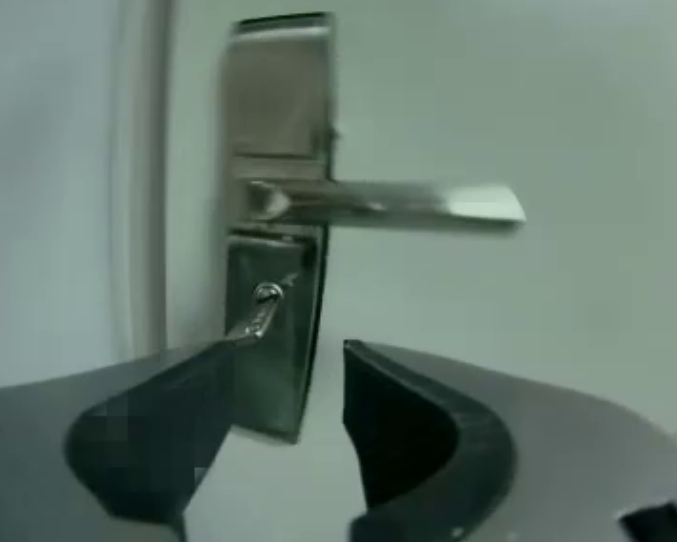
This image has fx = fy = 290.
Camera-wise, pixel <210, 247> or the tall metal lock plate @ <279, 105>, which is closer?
the tall metal lock plate @ <279, 105>
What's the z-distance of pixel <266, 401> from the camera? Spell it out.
twenty-three centimetres
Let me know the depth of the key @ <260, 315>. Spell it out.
twenty centimetres
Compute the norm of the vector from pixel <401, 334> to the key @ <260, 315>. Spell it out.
ten centimetres
